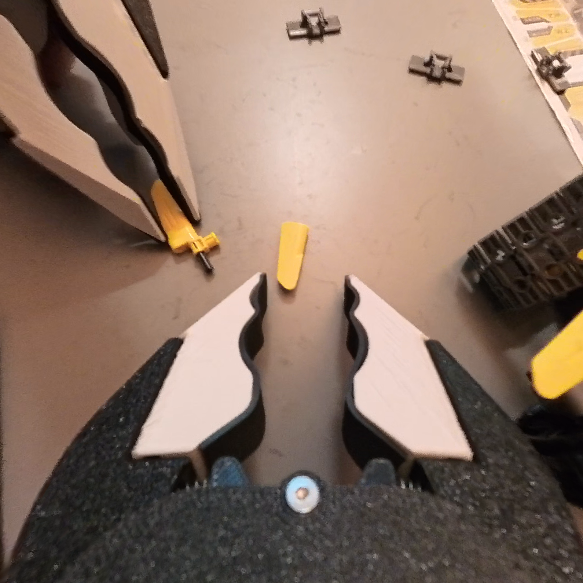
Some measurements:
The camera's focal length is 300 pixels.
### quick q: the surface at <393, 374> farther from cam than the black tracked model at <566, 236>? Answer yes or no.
no

